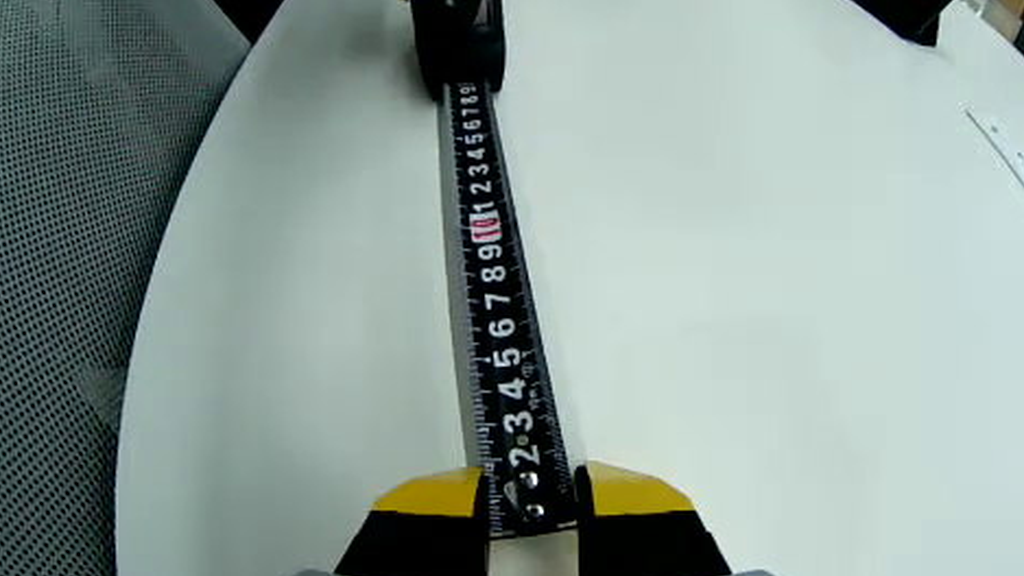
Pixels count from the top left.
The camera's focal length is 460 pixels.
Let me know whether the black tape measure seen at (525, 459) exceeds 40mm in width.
No
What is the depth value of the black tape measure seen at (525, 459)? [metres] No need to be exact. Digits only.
0.11
